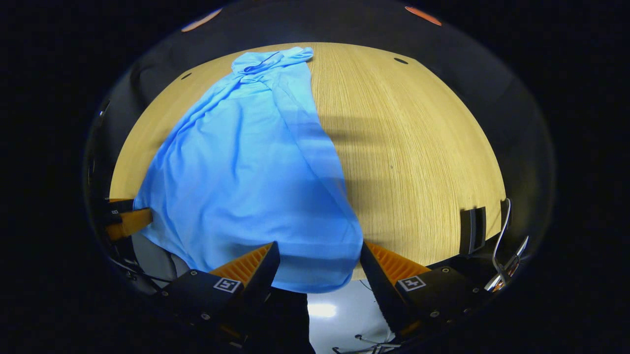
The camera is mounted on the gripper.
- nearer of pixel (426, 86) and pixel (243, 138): Pixel (243, 138).
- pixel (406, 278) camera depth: 7.1 cm.
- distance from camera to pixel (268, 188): 14.6 cm.
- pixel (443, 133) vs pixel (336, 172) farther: Pixel (443, 133).
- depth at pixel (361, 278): 12.5 cm.
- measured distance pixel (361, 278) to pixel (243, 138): 21.5 cm.
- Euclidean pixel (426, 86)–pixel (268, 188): 44.1 cm.
